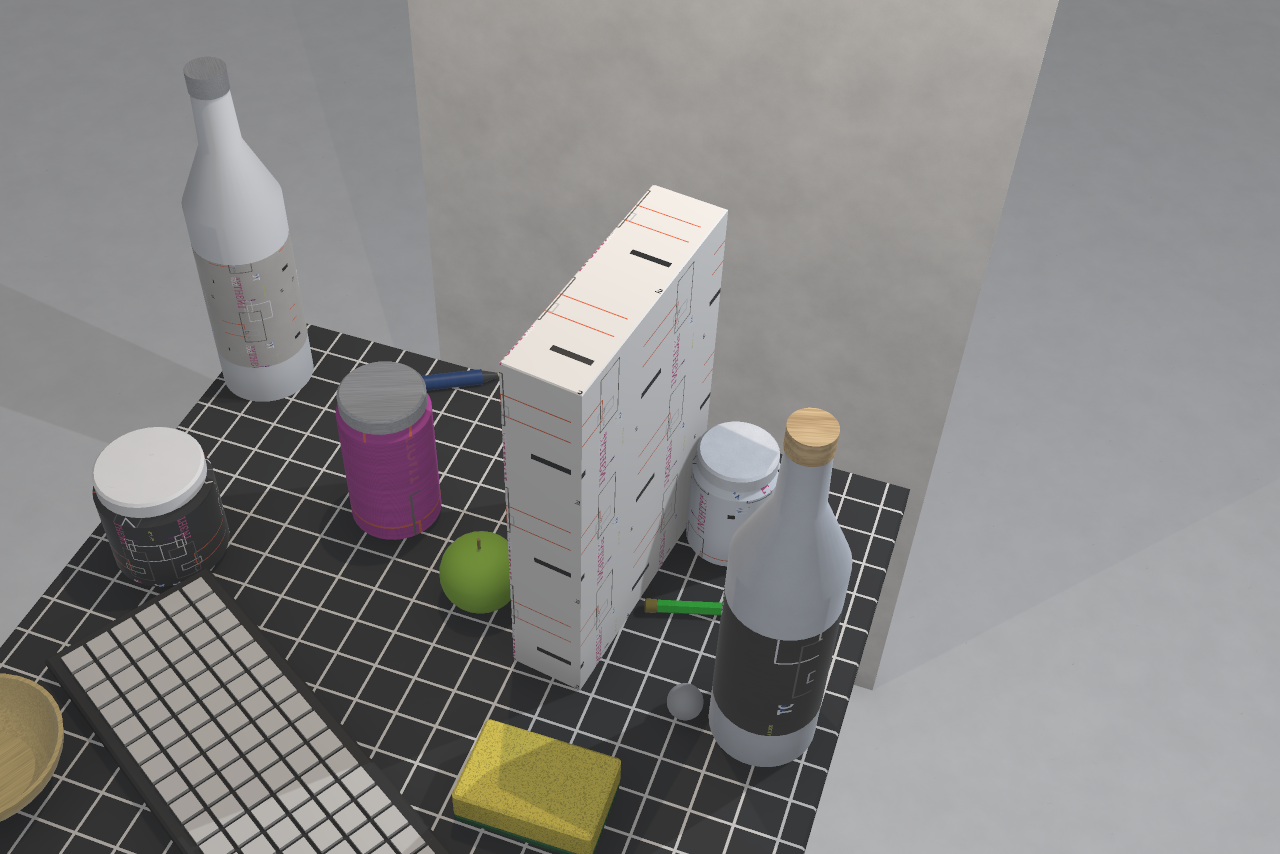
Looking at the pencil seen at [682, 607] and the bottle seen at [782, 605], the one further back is the pencil.
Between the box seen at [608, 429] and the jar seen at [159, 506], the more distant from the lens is the jar.
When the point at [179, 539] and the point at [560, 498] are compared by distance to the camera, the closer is the point at [560, 498].
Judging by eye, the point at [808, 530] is 0.842m from the camera.
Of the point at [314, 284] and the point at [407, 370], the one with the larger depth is the point at [314, 284].
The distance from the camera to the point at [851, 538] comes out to 1.139m.
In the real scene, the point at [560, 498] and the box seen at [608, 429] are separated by 0.053m, point to point.
